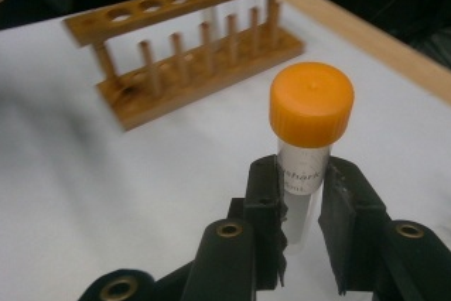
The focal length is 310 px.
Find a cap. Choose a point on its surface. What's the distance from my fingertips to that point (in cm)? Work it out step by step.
Where the fingertips would meet: at (295, 184), depth: about 11.2 cm
Cap: at (311, 93), depth: about 7.3 cm
Forward = object depth - fingertip depth = 7.3 - 11.2 = -3.9 cm
Right of the fingertips: about 0.1 cm
Down from the fingertips: about -2.4 cm
Distance = sqrt(forward^2 + right^2 + down^2) = sqrt((-3.9)^2 + 0.1^2 + (-2.4)^2) = 4.6 cm
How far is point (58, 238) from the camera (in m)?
0.231
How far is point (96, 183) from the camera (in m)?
0.262
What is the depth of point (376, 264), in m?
0.078
